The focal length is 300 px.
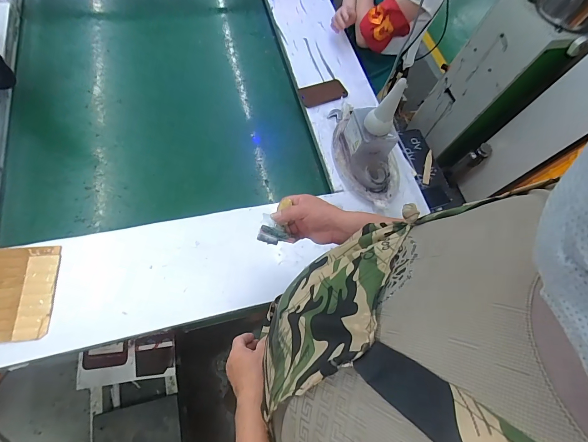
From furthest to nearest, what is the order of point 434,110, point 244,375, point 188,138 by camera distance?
point 434,110 → point 188,138 → point 244,375

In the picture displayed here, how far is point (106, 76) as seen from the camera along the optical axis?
3.133ft

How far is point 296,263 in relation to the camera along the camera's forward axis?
73.6 centimetres

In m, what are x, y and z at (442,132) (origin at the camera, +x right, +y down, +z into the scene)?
(0.826, -0.498, 1.726)

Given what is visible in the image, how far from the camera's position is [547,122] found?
1.39 metres

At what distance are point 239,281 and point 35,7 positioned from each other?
125.0 centimetres

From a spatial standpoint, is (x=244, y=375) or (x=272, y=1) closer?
(x=244, y=375)

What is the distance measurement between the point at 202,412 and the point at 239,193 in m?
1.00

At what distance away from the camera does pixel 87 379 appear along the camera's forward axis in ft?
3.18

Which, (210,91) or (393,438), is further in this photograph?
(210,91)

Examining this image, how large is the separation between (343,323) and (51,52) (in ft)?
4.10

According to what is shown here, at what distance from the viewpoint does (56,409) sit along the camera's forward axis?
1181 mm

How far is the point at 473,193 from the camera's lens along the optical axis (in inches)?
67.58

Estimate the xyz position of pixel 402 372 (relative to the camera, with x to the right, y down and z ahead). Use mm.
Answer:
(65, 91, 188)

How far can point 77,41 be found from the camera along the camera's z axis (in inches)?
39.06

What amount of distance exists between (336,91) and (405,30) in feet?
0.98

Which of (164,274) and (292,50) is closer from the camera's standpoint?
(164,274)

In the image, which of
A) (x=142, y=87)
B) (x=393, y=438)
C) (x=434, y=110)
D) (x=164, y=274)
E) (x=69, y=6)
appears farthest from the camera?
(x=434, y=110)

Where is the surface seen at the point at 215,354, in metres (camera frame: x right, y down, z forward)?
(-0.348, 0.586, 1.333)

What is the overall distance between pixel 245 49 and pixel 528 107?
126.6cm

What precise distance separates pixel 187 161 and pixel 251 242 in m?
0.30

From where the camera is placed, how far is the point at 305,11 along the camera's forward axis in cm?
112.6

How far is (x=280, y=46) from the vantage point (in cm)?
112.6
